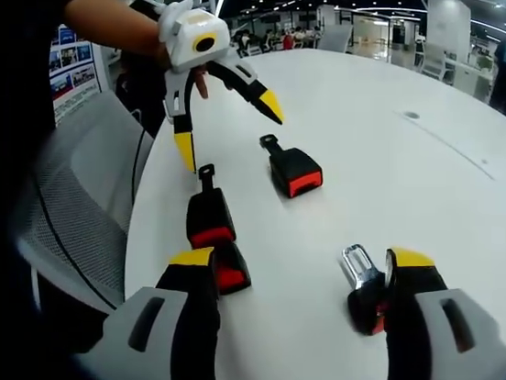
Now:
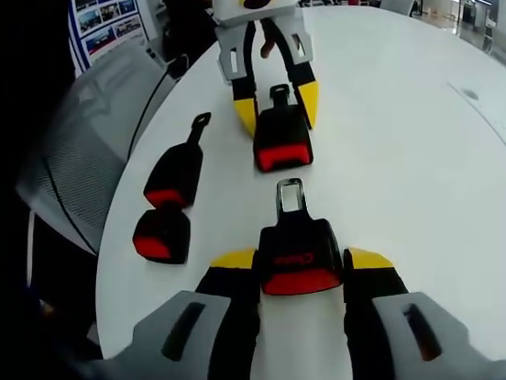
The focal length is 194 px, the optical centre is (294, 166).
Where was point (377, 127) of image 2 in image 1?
[352, 155]
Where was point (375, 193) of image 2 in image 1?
[368, 195]
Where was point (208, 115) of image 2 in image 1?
[211, 166]
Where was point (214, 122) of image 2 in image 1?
[219, 172]
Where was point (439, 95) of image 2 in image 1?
[388, 121]
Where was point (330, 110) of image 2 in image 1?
[315, 150]
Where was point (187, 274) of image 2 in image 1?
[256, 294]
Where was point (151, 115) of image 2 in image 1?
[137, 170]
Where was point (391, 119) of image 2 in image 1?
[360, 148]
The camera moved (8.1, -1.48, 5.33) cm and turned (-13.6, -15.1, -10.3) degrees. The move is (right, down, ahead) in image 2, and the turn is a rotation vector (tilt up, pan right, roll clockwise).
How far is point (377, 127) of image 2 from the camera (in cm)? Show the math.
Same point in image 1: (352, 155)
Lens distortion: too large to triangulate
Estimated depth: about 20.1 cm
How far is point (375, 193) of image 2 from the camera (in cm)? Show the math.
Same point in image 1: (368, 195)
Lens distortion: too large to triangulate
Estimated depth: about 15.2 cm
